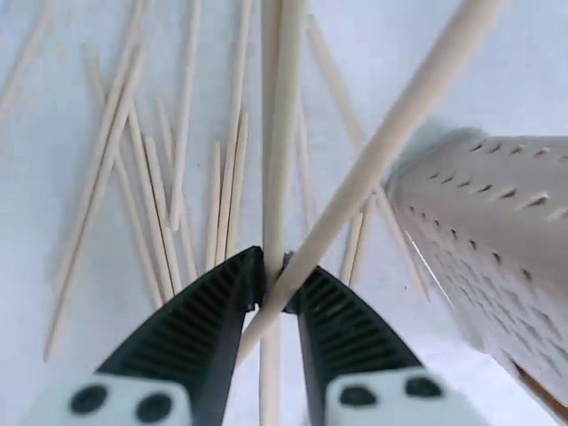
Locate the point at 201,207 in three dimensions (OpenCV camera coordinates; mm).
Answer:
(-47, 0, 244)

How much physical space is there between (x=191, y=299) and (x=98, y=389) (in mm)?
34

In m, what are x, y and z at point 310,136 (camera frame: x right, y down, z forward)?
(0.019, -0.043, 0.242)

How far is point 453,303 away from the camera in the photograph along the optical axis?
0.830 ft

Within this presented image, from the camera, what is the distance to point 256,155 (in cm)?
24.0

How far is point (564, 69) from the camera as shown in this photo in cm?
24.6

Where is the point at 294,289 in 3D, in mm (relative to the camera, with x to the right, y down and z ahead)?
(5, 25, 122)

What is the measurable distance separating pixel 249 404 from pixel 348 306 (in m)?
0.20

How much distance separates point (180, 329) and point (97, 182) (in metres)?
0.17

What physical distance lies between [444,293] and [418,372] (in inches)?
7.64

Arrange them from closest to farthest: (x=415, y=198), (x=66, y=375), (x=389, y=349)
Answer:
(x=389, y=349) → (x=415, y=198) → (x=66, y=375)

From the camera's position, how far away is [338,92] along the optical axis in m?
0.24

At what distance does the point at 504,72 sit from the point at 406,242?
11.9cm

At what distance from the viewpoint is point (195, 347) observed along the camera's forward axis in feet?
0.30

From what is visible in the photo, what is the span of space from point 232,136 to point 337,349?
0.547 ft

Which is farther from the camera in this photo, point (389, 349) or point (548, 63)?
point (548, 63)

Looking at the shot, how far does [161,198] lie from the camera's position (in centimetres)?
23.8

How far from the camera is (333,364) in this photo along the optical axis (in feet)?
0.29

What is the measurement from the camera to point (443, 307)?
0.27m

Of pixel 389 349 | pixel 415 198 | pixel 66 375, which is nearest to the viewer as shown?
pixel 389 349

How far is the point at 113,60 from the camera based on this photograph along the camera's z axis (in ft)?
0.74

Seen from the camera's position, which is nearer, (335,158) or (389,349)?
(389,349)

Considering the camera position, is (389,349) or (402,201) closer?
(389,349)
